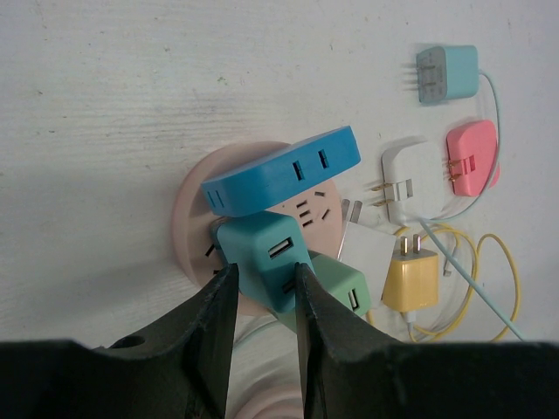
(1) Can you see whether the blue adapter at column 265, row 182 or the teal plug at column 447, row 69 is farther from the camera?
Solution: teal plug
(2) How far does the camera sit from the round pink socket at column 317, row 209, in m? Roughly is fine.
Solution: 0.21
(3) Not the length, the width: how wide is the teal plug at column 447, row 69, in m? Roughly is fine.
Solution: 0.05
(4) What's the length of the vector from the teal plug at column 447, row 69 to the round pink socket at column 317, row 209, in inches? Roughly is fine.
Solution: 6
